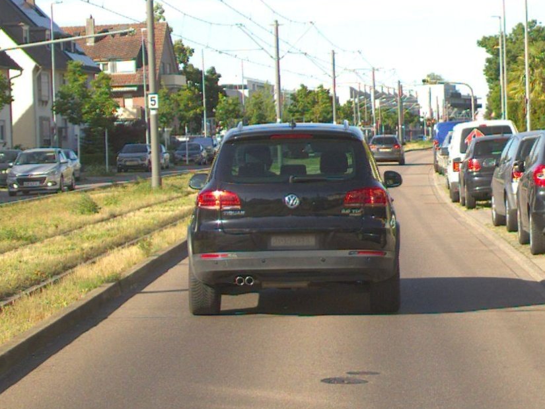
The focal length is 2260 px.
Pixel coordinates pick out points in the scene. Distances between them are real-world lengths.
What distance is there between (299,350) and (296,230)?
84.9 inches

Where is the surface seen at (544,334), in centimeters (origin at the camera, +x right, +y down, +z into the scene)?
(215, 102, 1784)

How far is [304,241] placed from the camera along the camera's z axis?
60.6 ft

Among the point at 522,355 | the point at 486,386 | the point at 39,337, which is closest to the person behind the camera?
the point at 486,386

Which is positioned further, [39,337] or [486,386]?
[39,337]

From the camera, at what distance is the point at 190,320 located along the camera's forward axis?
1953 centimetres

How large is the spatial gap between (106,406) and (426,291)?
9.44 m

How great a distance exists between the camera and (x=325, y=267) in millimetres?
18554

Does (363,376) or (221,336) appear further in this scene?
(221,336)

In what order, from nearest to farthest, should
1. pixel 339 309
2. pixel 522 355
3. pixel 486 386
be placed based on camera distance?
pixel 486 386, pixel 522 355, pixel 339 309

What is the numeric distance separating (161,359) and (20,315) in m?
3.60

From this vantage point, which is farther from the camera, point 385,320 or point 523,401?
point 385,320

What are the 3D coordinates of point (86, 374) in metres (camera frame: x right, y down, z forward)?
(-1.24, 1.13, 15.12)

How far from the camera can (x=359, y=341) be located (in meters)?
17.3

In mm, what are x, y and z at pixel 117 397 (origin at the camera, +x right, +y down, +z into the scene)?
(-934, 1161, 13788)

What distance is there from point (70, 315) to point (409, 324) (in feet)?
9.47

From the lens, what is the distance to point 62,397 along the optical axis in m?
13.9

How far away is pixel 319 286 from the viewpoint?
18653 millimetres

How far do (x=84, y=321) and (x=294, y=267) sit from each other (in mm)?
1761

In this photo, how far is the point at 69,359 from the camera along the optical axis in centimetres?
1612

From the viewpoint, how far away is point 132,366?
1564cm

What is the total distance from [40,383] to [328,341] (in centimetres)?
328

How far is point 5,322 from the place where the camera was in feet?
63.7
